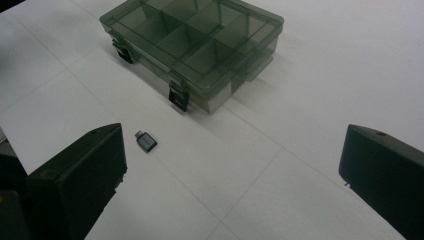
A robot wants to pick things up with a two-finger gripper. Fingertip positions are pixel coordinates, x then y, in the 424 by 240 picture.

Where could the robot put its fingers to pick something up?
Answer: [[132, 152], [158, 129]]

